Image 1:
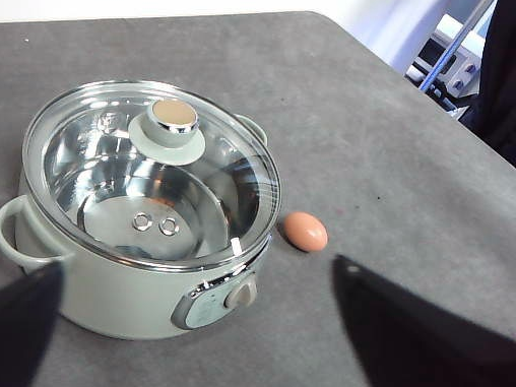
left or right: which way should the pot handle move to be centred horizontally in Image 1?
right
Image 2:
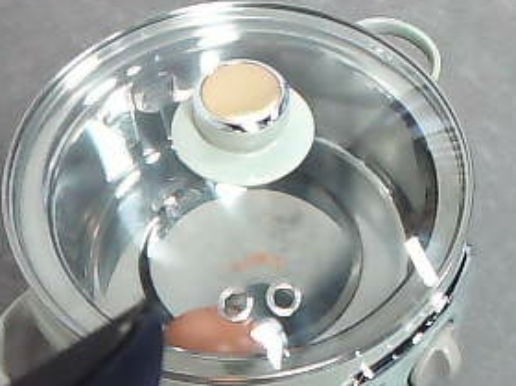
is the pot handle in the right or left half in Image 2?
right
